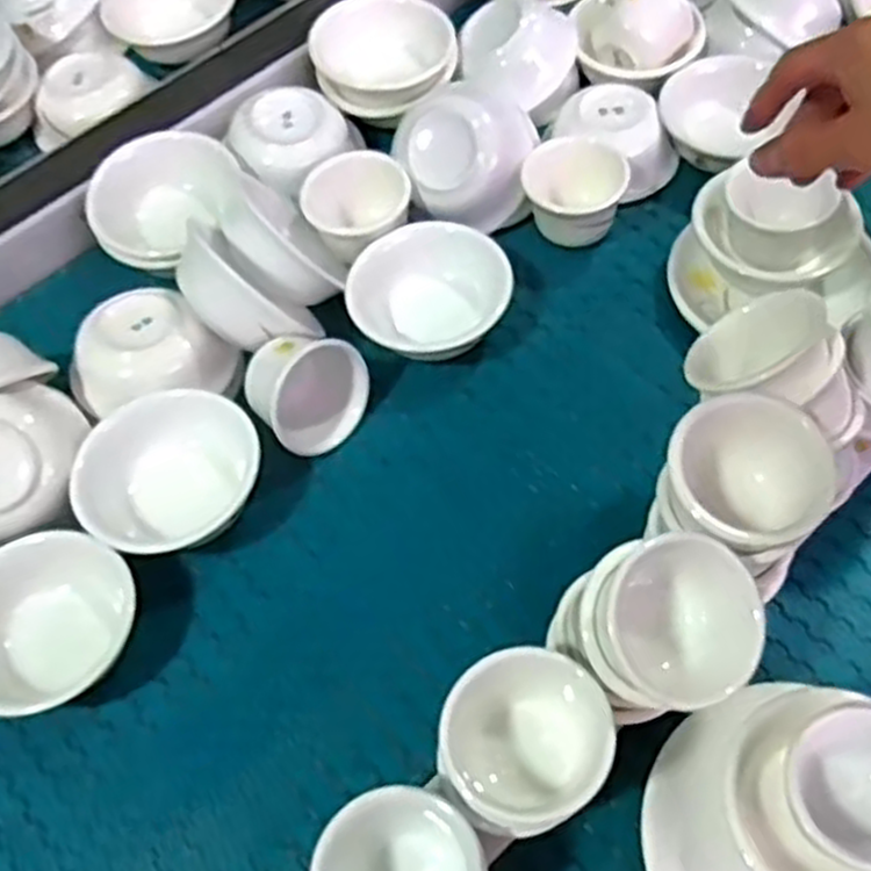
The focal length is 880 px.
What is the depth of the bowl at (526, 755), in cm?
41.6
